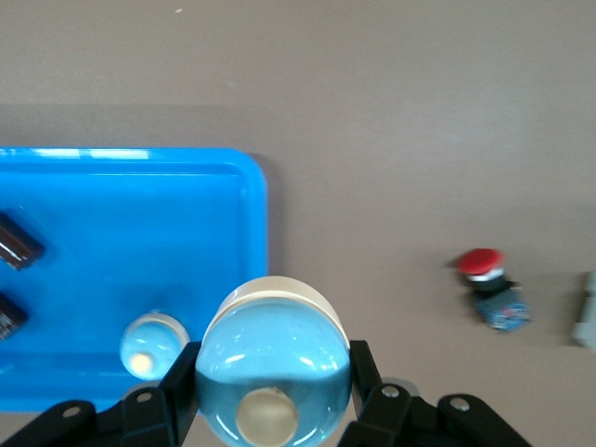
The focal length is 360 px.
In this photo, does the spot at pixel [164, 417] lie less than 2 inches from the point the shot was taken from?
no
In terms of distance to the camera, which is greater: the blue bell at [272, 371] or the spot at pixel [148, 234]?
spot at pixel [148, 234]
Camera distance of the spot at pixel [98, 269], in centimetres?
36.8
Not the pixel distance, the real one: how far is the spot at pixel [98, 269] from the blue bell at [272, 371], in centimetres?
32.0
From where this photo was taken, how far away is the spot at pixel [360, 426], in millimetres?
89
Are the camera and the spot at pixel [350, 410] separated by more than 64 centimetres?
no
